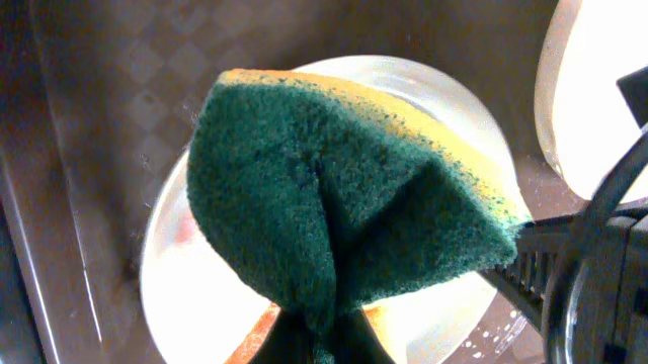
Nearer to camera: the plate near (192, 273), or the spot at pixel (308, 96)?
Answer: the spot at pixel (308, 96)
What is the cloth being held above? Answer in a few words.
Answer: A round plate
What's the depth of the spot at pixel (197, 248) in this frame?
Answer: about 0.151 metres
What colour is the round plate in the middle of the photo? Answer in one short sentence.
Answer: The plate is white.
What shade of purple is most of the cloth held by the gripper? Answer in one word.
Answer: Green
